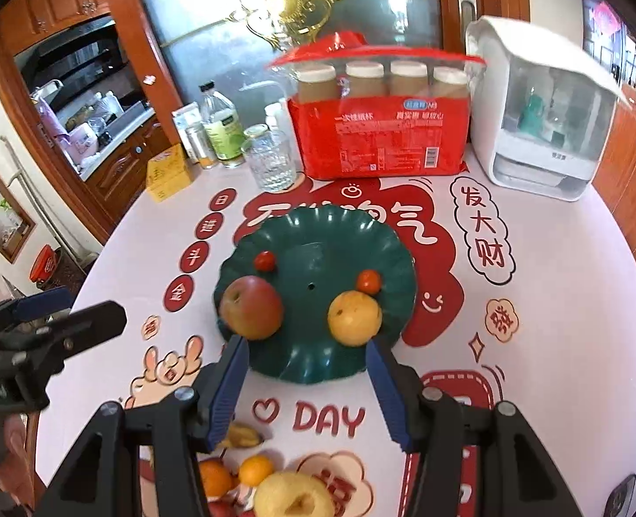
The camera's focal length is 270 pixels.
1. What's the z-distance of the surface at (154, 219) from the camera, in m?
0.490 m
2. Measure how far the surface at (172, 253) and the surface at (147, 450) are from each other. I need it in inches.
12.6 in
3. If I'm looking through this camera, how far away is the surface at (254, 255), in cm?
35.6 cm
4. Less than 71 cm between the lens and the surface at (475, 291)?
Yes
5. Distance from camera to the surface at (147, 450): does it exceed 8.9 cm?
Yes
